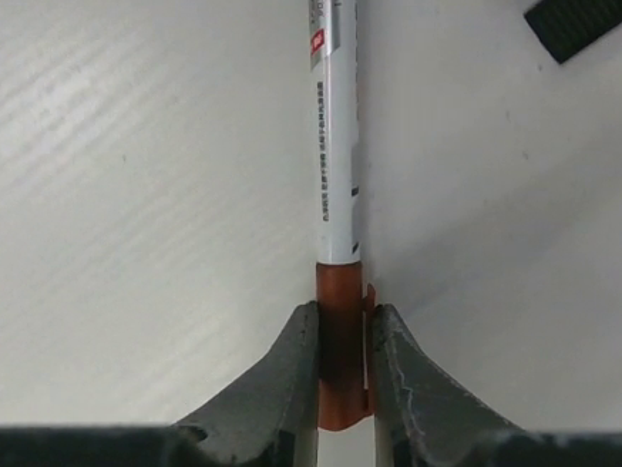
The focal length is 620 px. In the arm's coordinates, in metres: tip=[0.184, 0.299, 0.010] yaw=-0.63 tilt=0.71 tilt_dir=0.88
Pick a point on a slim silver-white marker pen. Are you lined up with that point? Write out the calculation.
Slim silver-white marker pen: pixel (333, 117)
Going straight down, the gripper lands at: (347, 316)
Gap right in the picture: about -0.003 m
Gap up in the picture: about 0.047 m
Picture right, in the arm's axes = (cos(yaw), sin(yaw)) = (cos(-0.63), sin(-0.63)) = (0.808, -0.589)
Picture up, in the arm's axes = (-sin(yaw), cos(yaw)) = (0.589, 0.808)
Move = gap right * picture right + gap up * picture up = -0.003 * (0.808, -0.589) + 0.047 * (0.589, 0.808) = (0.025, 0.040) m
Goal = tip + move = (0.184, 0.299) + (0.025, 0.040) = (0.209, 0.339) m
Distance to move = sqrt(0.025^2 + 0.040^2) = 0.047 m
Lined up (within 0.02 m)? 0.047 >= 0.02, so no
